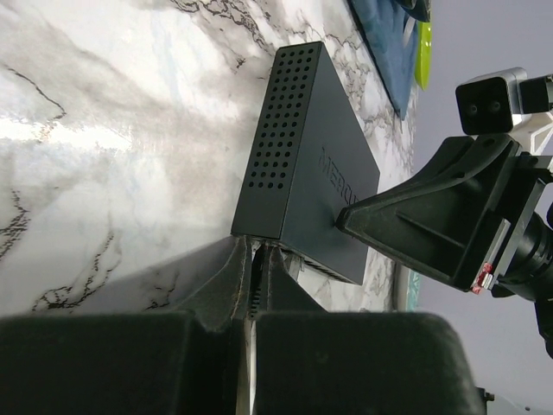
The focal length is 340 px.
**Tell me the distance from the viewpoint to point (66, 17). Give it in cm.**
8.2 centimetres.

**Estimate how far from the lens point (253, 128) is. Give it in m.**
0.159 metres.

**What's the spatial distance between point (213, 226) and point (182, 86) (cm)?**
5.4 centimetres.

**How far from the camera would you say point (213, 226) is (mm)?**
139 millimetres.

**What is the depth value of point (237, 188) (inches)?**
6.0 inches.

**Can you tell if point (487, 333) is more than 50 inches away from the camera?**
No.

